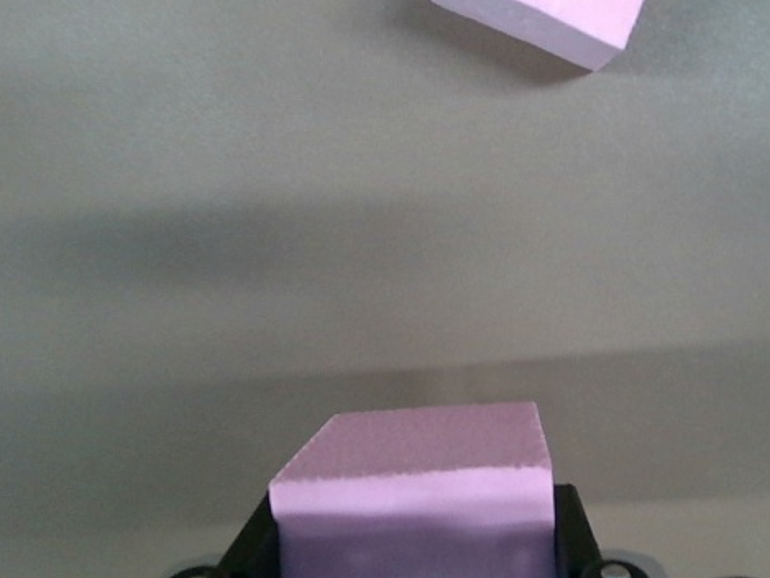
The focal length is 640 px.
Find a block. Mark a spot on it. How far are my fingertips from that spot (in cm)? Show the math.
Where the fingertips would meet: at (423, 508), depth ~ 16.4 cm
Block: at (416, 516), depth ~ 13.0 cm
Ahead = object depth - fingertip depth = 13.0 - 16.4 = -3.4 cm
Right of the fingertips ~ 0.1 cm
Down from the fingertips ~ -1.0 cm
Total distance = sqrt(ahead**2 + right**2 + down**2) = sqrt((-3.4)**2 + 0.1**2 + (-1.0)**2) = 3.5 cm
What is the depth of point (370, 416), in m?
0.197
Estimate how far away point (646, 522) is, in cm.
26.1
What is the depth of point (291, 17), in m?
0.227
